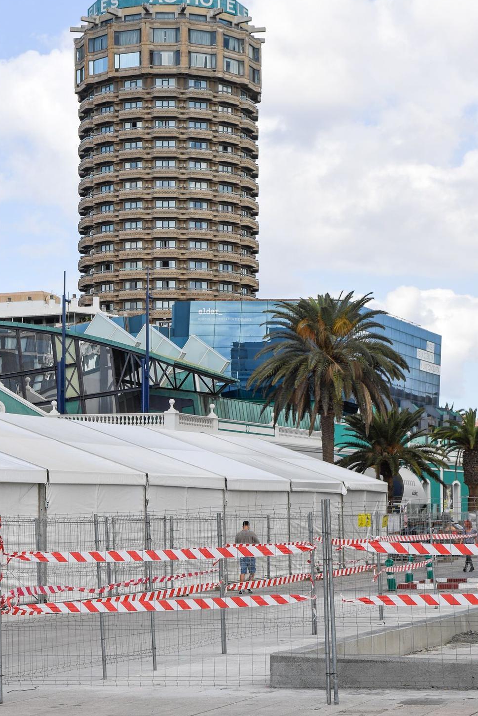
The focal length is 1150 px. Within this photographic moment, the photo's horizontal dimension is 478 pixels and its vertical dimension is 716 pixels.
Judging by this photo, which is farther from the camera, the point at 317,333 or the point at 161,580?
the point at 317,333

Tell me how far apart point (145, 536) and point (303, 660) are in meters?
5.71

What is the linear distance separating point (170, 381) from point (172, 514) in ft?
140

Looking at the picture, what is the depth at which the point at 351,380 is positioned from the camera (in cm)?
4398

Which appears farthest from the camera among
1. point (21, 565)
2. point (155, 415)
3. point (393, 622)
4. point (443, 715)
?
point (155, 415)

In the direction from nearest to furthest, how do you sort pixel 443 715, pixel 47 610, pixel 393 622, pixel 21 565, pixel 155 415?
1. pixel 443 715
2. pixel 47 610
3. pixel 393 622
4. pixel 21 565
5. pixel 155 415

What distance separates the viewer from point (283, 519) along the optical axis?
1137 inches

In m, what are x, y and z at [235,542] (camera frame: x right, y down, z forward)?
(-0.08, 4.36, 27.13)

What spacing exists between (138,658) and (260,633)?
2870 millimetres

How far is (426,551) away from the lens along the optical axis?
12.1 metres

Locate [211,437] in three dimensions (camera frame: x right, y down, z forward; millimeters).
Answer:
(-952, 2747, 39744)

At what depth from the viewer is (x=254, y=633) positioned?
55.8ft

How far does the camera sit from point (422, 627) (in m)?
15.1

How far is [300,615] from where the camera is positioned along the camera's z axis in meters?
19.2

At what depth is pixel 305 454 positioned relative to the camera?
52181 millimetres

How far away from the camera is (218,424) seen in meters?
49.6

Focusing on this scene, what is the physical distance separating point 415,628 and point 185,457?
17.3 metres

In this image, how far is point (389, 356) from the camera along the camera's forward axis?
46.8 m

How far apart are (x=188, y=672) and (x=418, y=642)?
3458 millimetres

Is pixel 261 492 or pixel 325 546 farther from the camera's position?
pixel 261 492

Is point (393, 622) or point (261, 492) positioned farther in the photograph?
point (261, 492)

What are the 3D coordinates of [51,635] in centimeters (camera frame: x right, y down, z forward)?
(-278, 412, 1702)

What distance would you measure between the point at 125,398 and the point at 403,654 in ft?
175
